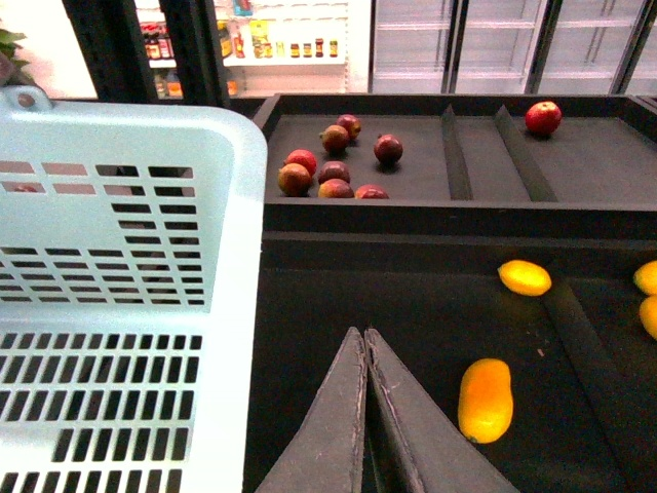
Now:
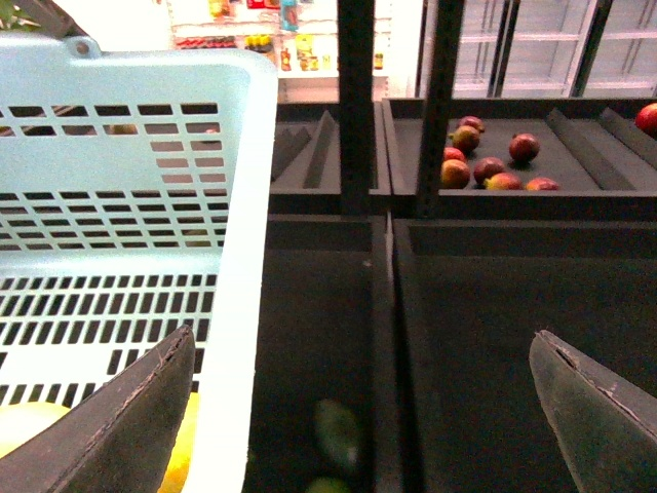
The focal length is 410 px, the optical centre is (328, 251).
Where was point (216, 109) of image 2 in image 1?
[190, 173]
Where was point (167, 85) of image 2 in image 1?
[132, 147]
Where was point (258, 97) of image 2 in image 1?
[238, 173]
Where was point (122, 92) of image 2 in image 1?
[76, 151]
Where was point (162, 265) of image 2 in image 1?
[130, 326]
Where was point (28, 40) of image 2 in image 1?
out of view
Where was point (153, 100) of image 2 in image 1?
[114, 160]
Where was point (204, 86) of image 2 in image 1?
[176, 150]
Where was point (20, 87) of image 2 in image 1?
out of view
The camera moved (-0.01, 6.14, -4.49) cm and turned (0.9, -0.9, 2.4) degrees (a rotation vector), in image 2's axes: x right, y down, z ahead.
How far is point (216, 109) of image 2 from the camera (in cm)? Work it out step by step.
Same point in image 1: (190, 173)
Lens distortion: small
Corrected for the turn = (190, 173) rotated by (-0.9, 0.9, -2.4) degrees = (195, 186)
Disparity in y = 186 − 109 = 77 px
Pixels from centre = 186 − 251 = -65 px
Depth = (focal length × move down − pixels from centre × move ahead) / disparity = (410 × 6.14 − (-65) × (-4.49)) / 77 = (2517.4 − 291.85) / 77 = 2225.55 / 77 = 28.9 cm
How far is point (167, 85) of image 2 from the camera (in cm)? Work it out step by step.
Same point in image 1: (132, 147)
Lens distortion: small
Corrected for the turn = (132, 147) rotated by (-0.9, 0.9, -2.4) degrees = (137, 163)
Disparity in y = 163 − 85 = 78 px
Pixels from centre = 163 − 251 = -88 px
Depth = (focal length × move down − pixels from centre × move ahead) / disparity = (410 × 6.14 − (-88) × (-4.49)) / 78 = (2517.4 − 395.12) / 78 = 2122.28 / 78 = 27.2 cm
